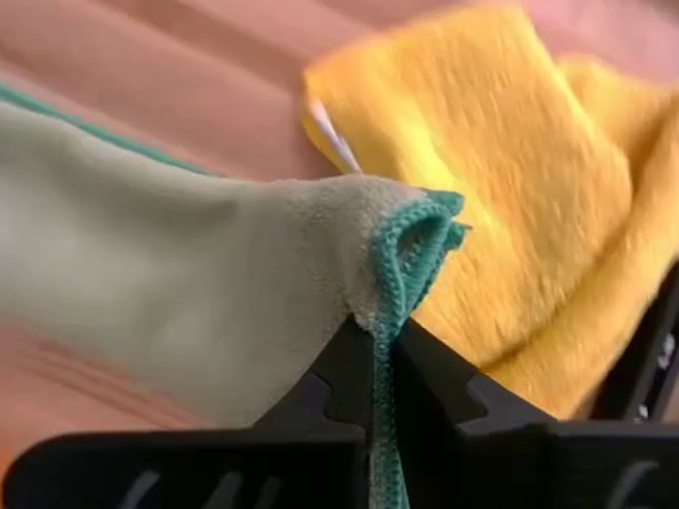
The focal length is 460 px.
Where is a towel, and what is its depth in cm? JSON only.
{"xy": [449, 110], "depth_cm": 20.1}
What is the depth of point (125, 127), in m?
0.204
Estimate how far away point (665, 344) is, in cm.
21.3
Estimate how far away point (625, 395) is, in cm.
20.8
